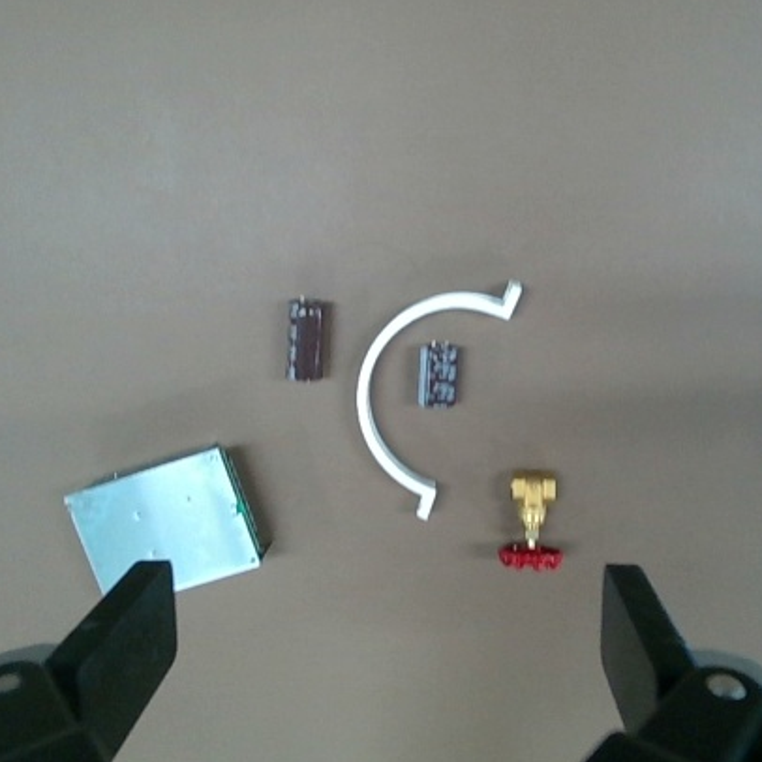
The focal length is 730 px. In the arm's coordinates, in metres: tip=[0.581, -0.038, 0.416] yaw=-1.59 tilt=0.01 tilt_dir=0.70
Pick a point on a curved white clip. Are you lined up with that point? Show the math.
Curved white clip: at (479, 303)
Spot straight below the gripper: (424, 368)
Error right in the picture: about 0.043 m
Error up in the picture: about 0.049 m
Picture right, in the arm's axes = (cos(yaw), sin(yaw)) = (cos(-1.59), sin(-1.59)) = (-0.019, -1.000)
Picture up, in the arm's axes = (-sin(yaw), cos(yaw)) = (1.000, -0.019)
Move = error right * picture right + error up * picture up = 0.043 * (-0.019, -1.000) + 0.049 * (1.000, -0.019) = (0.048, -0.044) m
Target = tip + move = (0.581, -0.038) + (0.048, -0.044) = (0.629, -0.082) m
Distance to move = sqrt(0.048^2 + (-0.044)^2) = 0.065 m
Lined up (within 0.02 m)? 0.065 >= 0.02, so no
